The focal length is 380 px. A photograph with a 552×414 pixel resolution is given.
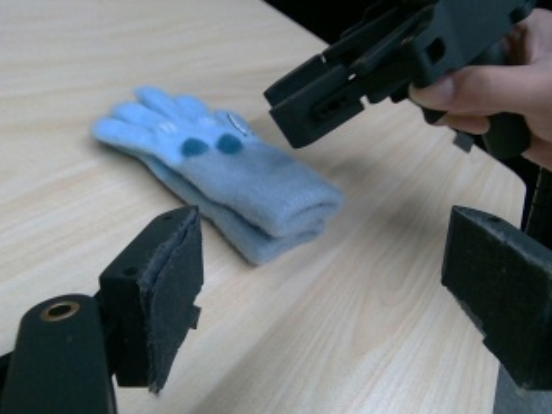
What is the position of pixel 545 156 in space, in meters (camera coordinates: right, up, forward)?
(0.149, 0.028, 0.199)

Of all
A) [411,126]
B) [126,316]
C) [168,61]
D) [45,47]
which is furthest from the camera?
[411,126]

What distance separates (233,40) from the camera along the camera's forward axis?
37.4cm

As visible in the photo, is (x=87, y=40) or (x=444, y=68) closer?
(x=444, y=68)

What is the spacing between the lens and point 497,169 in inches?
15.95

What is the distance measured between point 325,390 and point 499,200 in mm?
287

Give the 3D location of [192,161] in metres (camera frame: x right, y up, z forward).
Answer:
(-0.041, 0.023, 0.188)

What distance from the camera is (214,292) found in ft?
0.548

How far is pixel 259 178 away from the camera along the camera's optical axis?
0.612ft

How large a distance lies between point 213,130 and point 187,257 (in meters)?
0.139

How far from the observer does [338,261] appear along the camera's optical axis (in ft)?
0.686

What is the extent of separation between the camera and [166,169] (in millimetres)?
194

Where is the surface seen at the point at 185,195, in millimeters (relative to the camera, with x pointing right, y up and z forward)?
(-45, 6, 189)

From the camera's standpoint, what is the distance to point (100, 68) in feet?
0.837

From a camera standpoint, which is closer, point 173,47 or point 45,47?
point 45,47

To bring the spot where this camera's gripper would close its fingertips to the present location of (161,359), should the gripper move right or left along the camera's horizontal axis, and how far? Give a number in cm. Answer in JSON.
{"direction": "left", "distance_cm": 3.7}

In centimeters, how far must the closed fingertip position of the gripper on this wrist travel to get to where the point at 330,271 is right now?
9.4

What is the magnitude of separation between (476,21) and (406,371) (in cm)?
15.7

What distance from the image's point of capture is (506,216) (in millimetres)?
333

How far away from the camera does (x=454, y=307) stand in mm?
217

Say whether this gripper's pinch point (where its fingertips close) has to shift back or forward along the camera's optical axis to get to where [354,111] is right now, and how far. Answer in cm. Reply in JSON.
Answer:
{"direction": "forward", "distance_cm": 6.1}

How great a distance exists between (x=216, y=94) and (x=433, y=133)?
25.1cm

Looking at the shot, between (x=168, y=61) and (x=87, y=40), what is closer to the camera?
(x=87, y=40)

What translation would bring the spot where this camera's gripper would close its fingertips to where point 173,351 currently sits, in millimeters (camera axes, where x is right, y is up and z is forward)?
(-36, -23, -33)

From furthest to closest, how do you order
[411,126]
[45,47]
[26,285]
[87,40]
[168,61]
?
[411,126], [168,61], [87,40], [45,47], [26,285]

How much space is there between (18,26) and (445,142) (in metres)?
0.390

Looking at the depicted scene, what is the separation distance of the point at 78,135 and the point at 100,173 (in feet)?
0.101
